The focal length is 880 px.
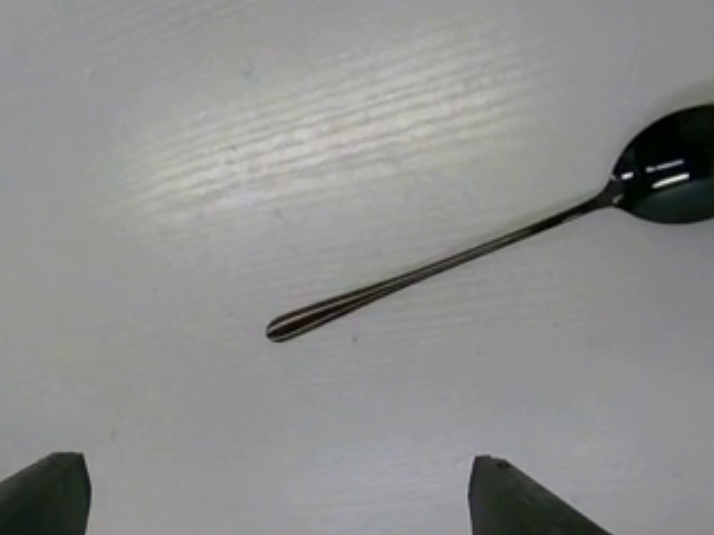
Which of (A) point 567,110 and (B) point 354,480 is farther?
(B) point 354,480

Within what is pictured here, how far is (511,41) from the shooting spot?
33.4 centimetres

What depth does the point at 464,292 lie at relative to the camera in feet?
1.181

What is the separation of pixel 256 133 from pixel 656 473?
0.704 ft

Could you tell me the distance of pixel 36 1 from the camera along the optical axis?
39.7 cm

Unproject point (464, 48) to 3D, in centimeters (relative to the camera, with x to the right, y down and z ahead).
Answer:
(4.0, -8.1, 34.0)

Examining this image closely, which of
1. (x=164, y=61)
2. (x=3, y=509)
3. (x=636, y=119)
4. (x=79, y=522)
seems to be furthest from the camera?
(x=164, y=61)

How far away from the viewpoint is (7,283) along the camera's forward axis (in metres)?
0.439

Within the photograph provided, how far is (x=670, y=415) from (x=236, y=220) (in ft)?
0.644

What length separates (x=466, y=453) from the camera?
37.5cm

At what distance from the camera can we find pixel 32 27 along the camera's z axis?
15.80 inches

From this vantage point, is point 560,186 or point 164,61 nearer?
point 560,186

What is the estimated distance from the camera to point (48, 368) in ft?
1.452

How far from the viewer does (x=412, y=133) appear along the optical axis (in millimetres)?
353

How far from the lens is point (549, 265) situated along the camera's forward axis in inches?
13.64

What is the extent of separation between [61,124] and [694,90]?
0.881 feet

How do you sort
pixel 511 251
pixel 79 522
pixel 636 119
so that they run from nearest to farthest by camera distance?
pixel 79 522 < pixel 636 119 < pixel 511 251

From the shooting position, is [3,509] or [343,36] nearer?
[3,509]

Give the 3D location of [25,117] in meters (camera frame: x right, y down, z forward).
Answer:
(-0.156, -0.070, 0.413)

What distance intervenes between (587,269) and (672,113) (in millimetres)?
64

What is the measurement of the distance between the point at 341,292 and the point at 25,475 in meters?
0.257

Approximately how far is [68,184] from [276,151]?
0.110 m

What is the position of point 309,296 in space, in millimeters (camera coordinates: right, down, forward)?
(-21, 13, 384)
